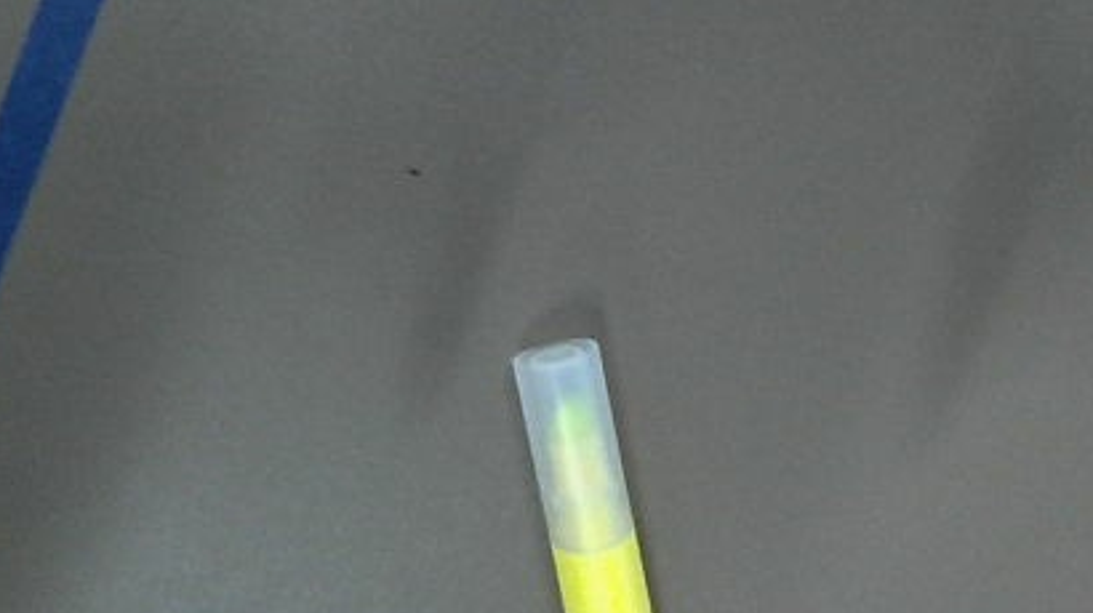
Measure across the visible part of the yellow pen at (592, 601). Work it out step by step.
Physical size ≈ 1.5 cm
Opposite edges: (564, 607), (645, 590)
Size in pixels = √((645 - 564)² + (607 - 590)²) = 83 px
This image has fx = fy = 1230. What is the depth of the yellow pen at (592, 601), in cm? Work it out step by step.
Depth = focal length × physical size / size in pixels = 1230 × 1.5 / 83 = 22.2 cm
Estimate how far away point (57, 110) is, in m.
0.216
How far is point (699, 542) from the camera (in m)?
0.233
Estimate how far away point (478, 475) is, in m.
0.229
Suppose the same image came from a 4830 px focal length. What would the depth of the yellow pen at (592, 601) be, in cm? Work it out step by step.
Depth = focal length × physical size / size in pixels = 4830 × 1.5 / 83 = 87.3 cm
